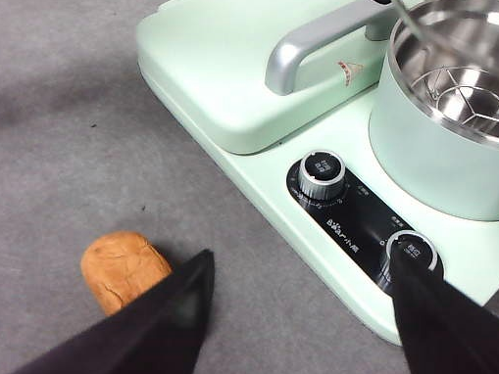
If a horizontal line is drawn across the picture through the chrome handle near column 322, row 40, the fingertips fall below it.
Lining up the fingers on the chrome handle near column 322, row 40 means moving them 0.6 inches right and 1.3 inches up.
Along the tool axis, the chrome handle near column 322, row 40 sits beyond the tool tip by 9.3 inches.
